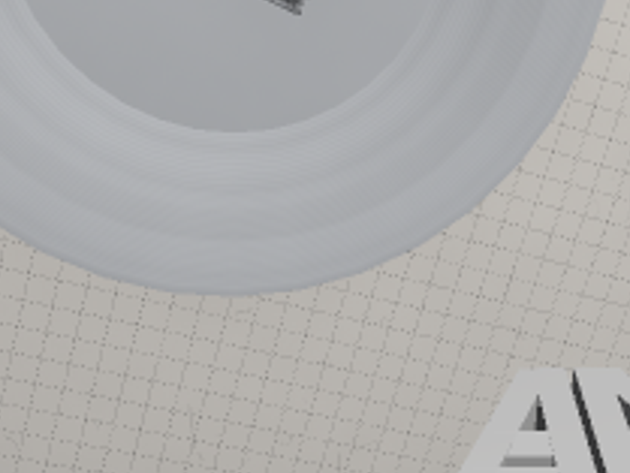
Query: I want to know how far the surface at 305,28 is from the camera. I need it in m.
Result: 0.347 m
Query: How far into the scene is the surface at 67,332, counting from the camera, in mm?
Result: 369 mm
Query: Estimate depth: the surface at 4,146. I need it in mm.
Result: 334 mm
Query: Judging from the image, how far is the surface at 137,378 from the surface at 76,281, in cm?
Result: 4.4 cm
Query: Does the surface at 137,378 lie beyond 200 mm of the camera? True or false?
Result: True
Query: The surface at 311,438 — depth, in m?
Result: 0.389 m
